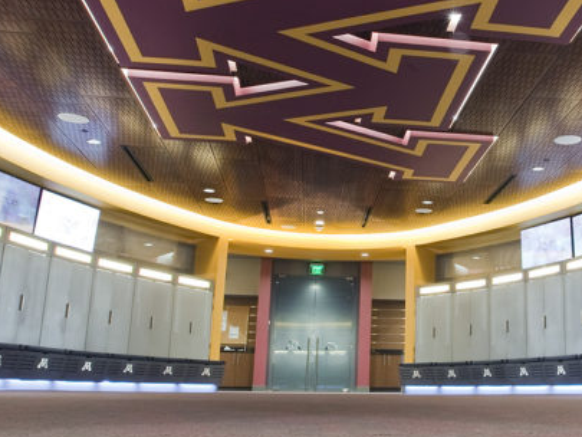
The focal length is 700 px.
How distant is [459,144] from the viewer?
30.4 feet

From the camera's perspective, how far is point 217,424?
3.14 metres

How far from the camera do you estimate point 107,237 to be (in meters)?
14.4

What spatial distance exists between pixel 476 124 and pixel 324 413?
5396 millimetres

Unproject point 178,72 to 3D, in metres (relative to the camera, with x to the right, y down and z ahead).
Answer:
(-1.12, -1.57, 7.88)

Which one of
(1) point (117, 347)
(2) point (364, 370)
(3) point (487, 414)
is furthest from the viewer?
(2) point (364, 370)

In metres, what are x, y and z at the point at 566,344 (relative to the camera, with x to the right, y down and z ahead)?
(4.66, 2.15, 11.32)

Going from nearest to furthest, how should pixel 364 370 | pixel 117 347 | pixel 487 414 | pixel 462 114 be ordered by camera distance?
pixel 487 414 → pixel 462 114 → pixel 117 347 → pixel 364 370

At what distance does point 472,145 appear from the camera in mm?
9330

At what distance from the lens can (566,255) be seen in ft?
40.9

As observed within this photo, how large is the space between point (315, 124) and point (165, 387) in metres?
7.84

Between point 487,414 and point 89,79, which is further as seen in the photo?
point 89,79

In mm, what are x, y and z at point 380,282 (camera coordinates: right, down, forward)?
(2331, 1615, 17884)

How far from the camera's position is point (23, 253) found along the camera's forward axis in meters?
11.9

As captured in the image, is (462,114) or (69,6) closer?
(69,6)

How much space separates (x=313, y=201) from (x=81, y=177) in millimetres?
3836

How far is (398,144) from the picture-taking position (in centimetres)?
953

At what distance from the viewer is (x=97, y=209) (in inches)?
549

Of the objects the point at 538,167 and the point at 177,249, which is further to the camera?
the point at 177,249

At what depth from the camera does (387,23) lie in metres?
6.28

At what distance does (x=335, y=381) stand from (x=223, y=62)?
463 inches

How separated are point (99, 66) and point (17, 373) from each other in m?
5.50

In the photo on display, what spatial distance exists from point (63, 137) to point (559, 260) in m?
8.20
